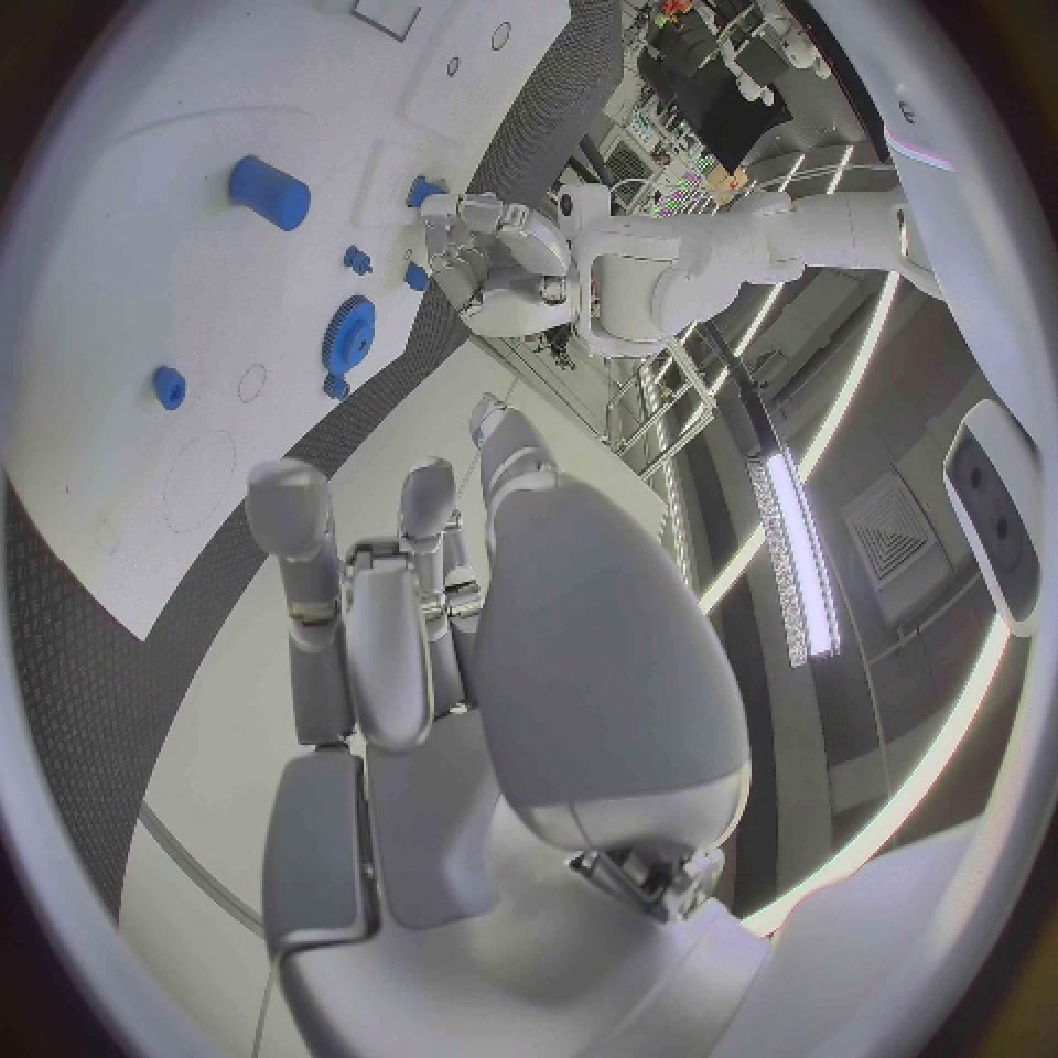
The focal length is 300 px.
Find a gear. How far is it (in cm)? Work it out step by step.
Location: (344, 333)
Edge pixels: (348, 298), (348, 371)
Size in pixels = 371 - 298 = 73 px
True size ≈ 5.3 cm
Depth = focal length × true size / size in pixels = 300 × 5.3 / 73 = 21.8 cm
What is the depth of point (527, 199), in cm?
42.4
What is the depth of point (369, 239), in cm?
17.4
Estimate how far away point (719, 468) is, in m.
2.406
